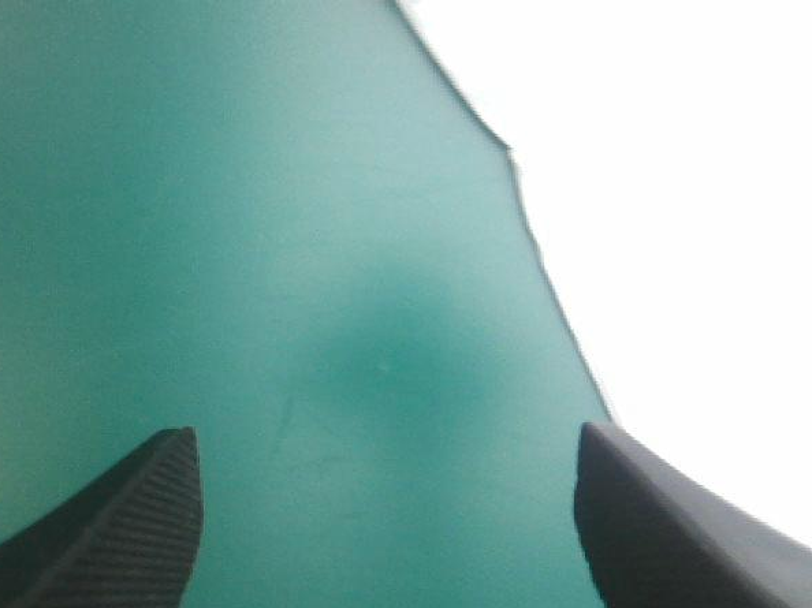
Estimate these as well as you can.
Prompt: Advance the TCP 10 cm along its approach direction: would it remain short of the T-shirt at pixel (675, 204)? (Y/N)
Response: Y

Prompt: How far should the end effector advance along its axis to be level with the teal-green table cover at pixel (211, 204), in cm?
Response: 13.6 cm

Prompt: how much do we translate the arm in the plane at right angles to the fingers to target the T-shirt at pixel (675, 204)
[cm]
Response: 10.5 cm to the right, 1.9 cm up

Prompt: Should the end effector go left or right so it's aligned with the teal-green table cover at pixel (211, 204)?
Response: Left

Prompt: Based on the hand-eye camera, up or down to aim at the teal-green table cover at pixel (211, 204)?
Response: Up

